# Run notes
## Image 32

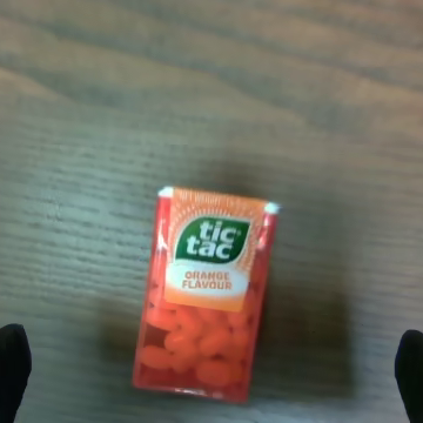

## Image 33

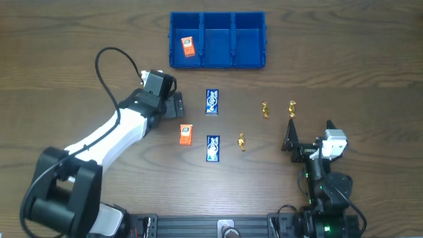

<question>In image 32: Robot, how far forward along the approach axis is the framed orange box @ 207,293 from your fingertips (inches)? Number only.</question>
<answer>0.8</answer>
